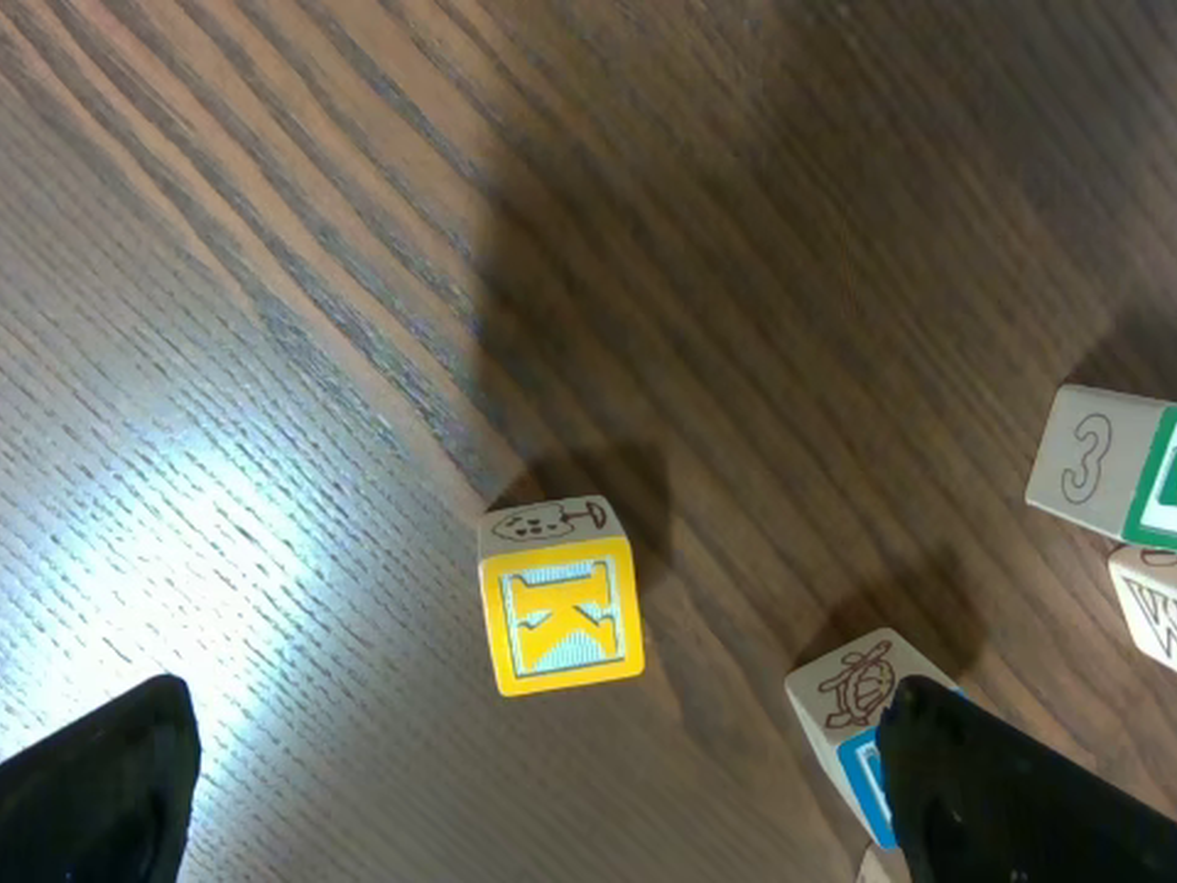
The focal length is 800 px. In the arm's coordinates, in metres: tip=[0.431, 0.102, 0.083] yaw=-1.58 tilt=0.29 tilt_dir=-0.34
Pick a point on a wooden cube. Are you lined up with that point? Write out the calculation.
Wooden cube: pixel (557, 572)
Going straight down, the gripper lands at: (498, 562)
Error right in the image ≈ 0.011 m
Error up in the image ≈ -0.002 m
Image right, in the arm's axes = (cos(yaw), sin(yaw)) = (cos(-1.58), sin(-1.58)) = (-0.009, -1.000)
Image up, in the arm's axes = (-sin(yaw), cos(yaw)) = (1.000, -0.009)
Move = error right × image right + error up × image up = 0.011 × (-0.009, -1.000) + (-0.002) × (1.000, -0.009) = (-0.002, -0.011) m
Target = tip + move = (0.431, 0.102) + (-0.002, -0.011) = (0.429, 0.091) m
Length of the move = √((-0.002)² + (-0.011)²) = 0.011 m
Lined up (within 0.02 m)? 0.011 < 0.02, so yes
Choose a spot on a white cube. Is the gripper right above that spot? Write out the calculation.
White cube: pixel (839, 688)
Going straight down, the gripper lands at: (498, 562)
Error right in the image ≈ 0.079 m
Error up in the image ≈ -0.037 m
Image right, in the arm's axes = (cos(yaw), sin(yaw)) = (cos(-1.58), sin(-1.58)) = (-0.009, -1.000)
Image up, in the arm's axes = (-sin(yaw), cos(yaw)) = (1.000, -0.009)
Move = error right × image right + error up × image up = 0.079 × (-0.009, -1.000) + (-0.037) × (1.000, -0.009) = (-0.038, -0.079) m
Target = tip + move = (0.431, 0.102) + (-0.038, -0.079) = (0.393, 0.023) m
Length of the move = √((-0.038)² + (-0.079)²) = 0.088 m
Lined up (within 0.02 m)? 0.088 ≥ 0.02, so no
